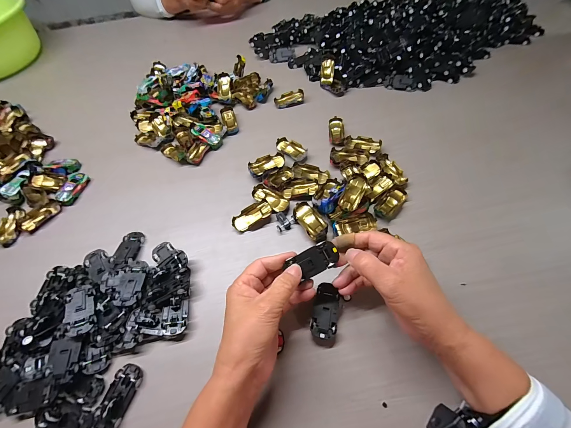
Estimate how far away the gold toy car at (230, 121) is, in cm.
52.4
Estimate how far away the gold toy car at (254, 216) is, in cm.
40.0
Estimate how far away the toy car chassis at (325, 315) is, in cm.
31.8
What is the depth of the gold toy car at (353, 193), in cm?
39.3
